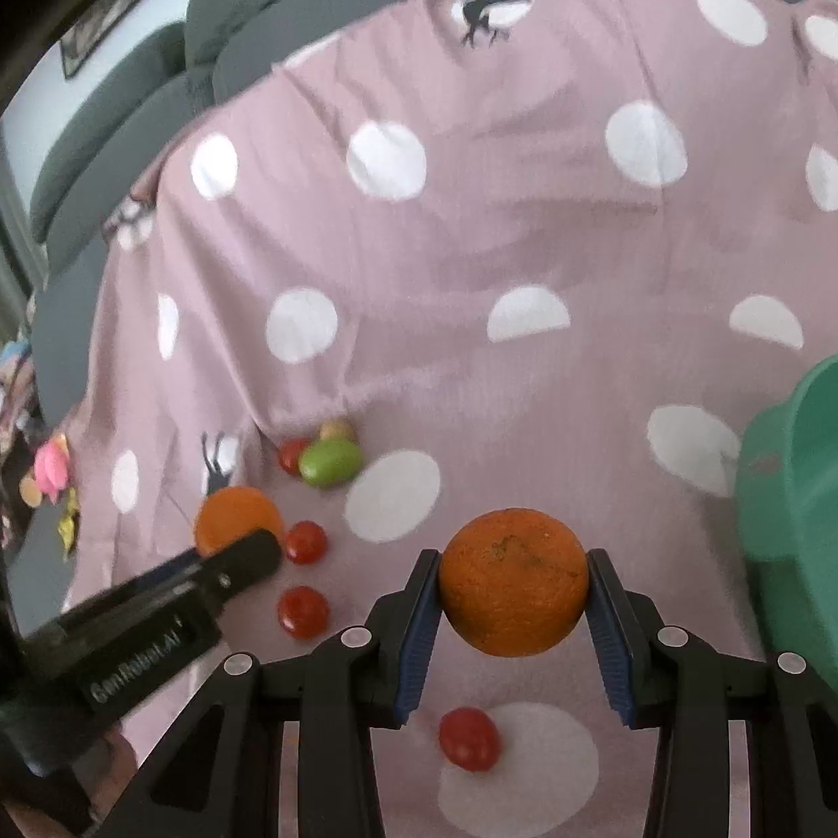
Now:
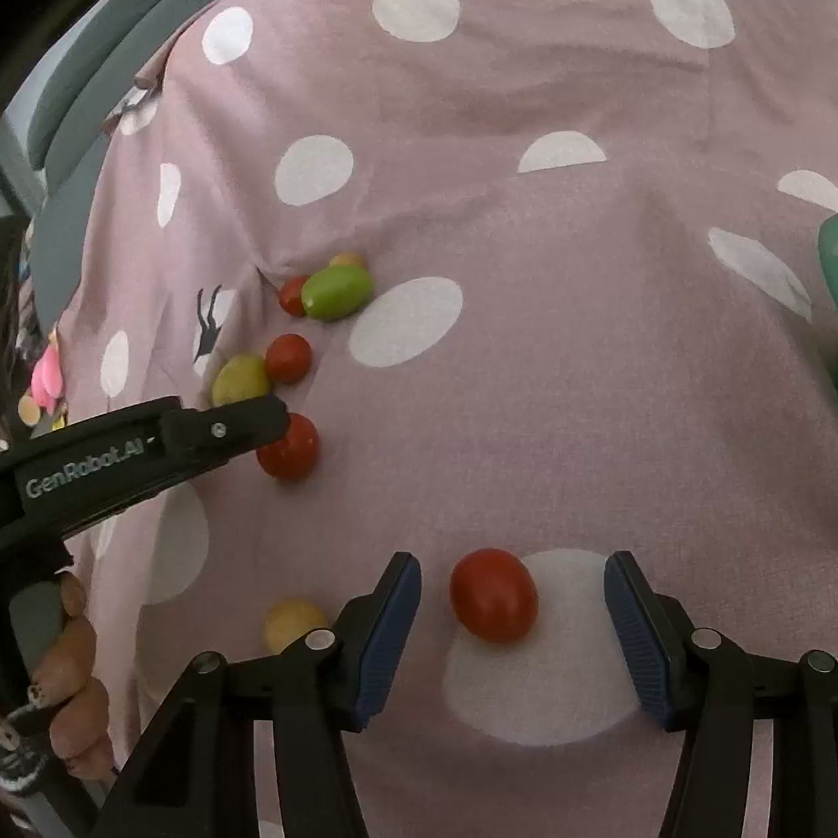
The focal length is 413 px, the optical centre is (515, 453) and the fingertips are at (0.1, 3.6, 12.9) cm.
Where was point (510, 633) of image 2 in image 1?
[483, 764]
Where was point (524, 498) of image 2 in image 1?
[493, 664]
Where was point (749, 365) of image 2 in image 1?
[674, 556]
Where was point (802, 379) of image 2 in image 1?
[713, 574]
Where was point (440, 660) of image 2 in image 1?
[433, 782]
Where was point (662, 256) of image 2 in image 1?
[609, 442]
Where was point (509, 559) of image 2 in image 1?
[480, 714]
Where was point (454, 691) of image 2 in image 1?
[444, 803]
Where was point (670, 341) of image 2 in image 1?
[612, 527]
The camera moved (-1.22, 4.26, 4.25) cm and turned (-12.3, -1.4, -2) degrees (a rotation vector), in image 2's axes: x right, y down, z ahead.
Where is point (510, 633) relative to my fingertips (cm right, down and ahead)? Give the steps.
Match in image 1: (483, 764)
Lens distortion: too large to triangulate
Estimated depth ≈ 10.9 cm
Right of the camera ≈ -0.1 cm
Down from the camera ≈ 5.1 cm
From the fingertips = (right, down, depth) - fingertips = (-0.1, 5.1, 10.9) - (0.1, 3.6, 12.9) = (-0.2, 1.5, -2.0) cm
Between the fingers? yes
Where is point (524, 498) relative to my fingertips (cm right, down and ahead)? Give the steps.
Match in image 1: (493, 664)
Lens distortion: too large to triangulate
Estimated depth ≈ 14.7 cm
Right of the camera = (x - centre x) * depth / focal length = (524 - 515) * 14.7 / 413 = 0.3 cm
Down from the camera = (y - centre y) * depth / focal length = (498 - 453) * 14.7 / 413 = 1.6 cm
From the fingertips = (right, down, depth) - fingertips = (0.3, 1.6, 14.7) - (0.1, 3.6, 12.9) = (0.2, -2.0, 1.8) cm
Between the fingers? no
